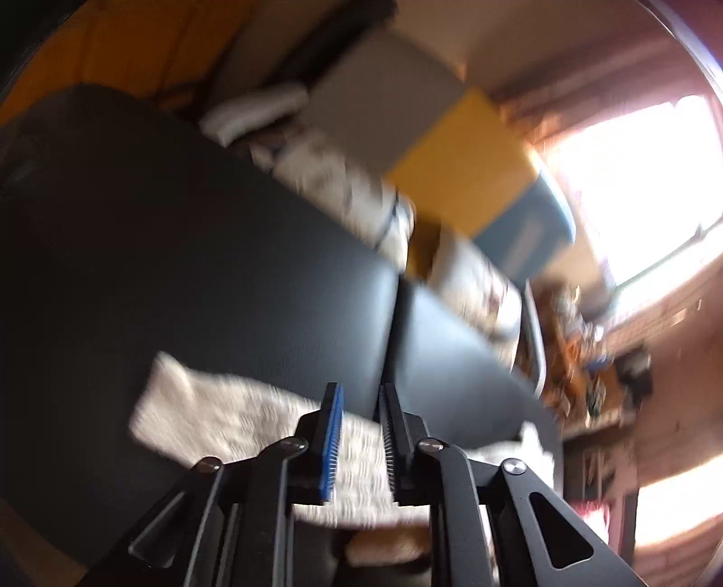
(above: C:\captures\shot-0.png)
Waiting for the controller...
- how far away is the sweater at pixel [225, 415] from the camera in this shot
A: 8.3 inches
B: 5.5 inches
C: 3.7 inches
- A: 8.3 inches
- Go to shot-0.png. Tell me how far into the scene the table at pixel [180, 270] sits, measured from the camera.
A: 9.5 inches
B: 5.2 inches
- A: 9.5 inches
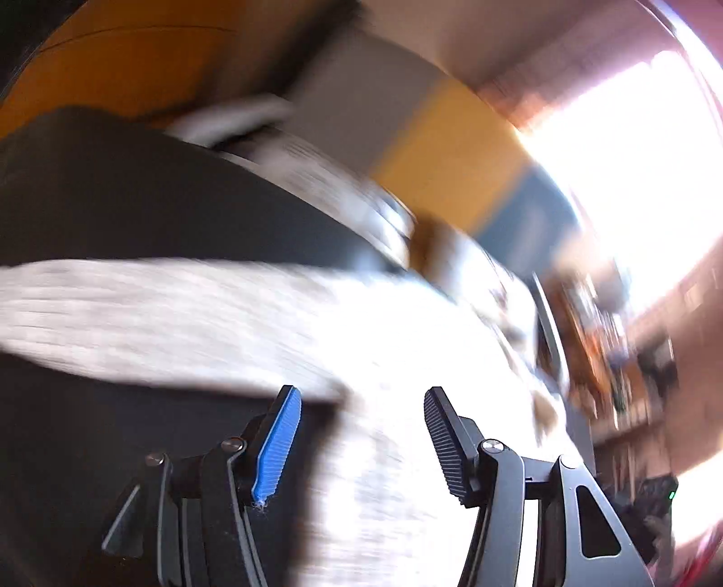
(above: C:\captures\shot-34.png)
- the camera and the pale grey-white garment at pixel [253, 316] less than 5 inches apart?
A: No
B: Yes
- A: No
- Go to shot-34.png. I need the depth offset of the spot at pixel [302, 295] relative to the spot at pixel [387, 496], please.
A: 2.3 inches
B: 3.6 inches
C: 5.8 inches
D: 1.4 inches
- B: 3.6 inches
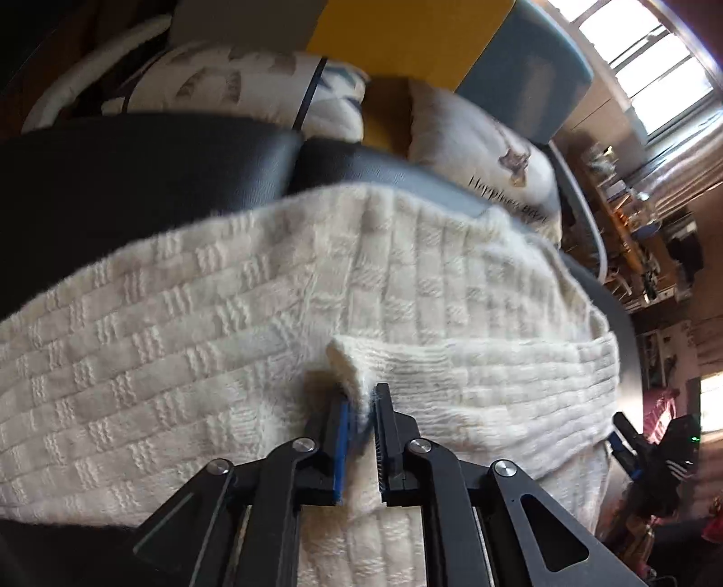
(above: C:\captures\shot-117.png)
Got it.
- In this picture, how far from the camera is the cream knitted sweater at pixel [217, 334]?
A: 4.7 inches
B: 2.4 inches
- A: 4.7 inches
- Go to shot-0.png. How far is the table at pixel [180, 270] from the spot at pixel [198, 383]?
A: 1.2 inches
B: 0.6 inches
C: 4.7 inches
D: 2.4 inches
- C: 4.7 inches
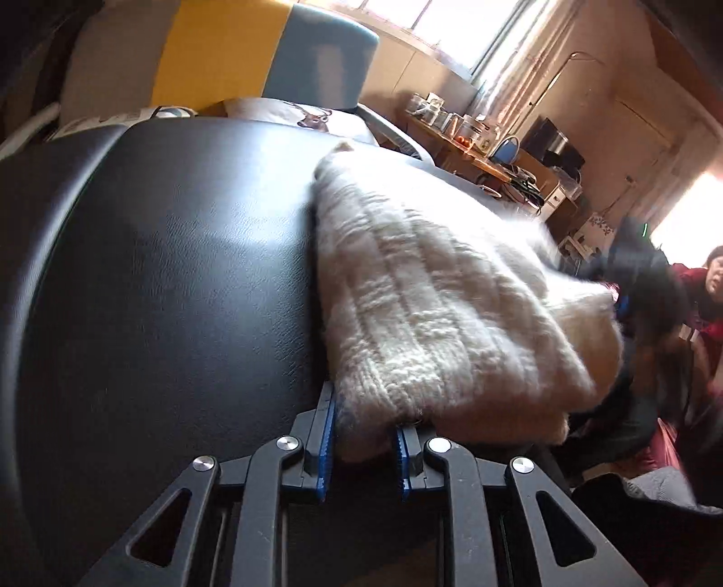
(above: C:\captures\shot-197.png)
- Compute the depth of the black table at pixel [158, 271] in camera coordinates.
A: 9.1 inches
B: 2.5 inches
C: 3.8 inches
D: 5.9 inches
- D: 5.9 inches
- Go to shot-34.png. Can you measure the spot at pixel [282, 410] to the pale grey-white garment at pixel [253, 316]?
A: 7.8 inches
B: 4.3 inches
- A: 7.8 inches
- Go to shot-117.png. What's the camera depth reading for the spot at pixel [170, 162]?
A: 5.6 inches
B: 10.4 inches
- A: 5.6 inches
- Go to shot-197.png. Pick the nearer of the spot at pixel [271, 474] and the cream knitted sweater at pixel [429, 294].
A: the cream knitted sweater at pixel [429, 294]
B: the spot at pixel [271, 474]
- B: the spot at pixel [271, 474]
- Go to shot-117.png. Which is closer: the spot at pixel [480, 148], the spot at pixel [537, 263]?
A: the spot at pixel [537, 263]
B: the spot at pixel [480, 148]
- A: the spot at pixel [537, 263]
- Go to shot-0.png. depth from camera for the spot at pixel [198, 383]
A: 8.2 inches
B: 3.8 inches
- A: 8.2 inches
